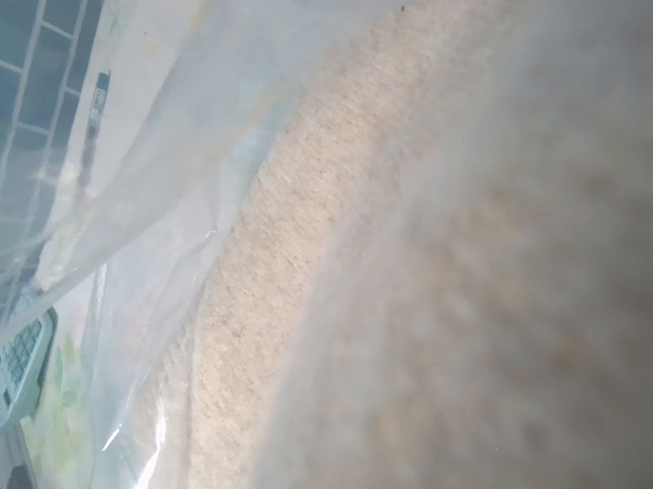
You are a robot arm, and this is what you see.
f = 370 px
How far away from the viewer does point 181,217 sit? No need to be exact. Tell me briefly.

Approximately 11 inches.

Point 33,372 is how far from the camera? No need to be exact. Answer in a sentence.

The camera is 17 inches from point 33,372.

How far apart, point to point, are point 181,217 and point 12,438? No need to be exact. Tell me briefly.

About 17 inches apart.

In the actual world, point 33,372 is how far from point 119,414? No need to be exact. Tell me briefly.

Straight line: 8 inches.

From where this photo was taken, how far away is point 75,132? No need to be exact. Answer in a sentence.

I'd estimate 19 inches.

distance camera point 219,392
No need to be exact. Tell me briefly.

8 inches or so.

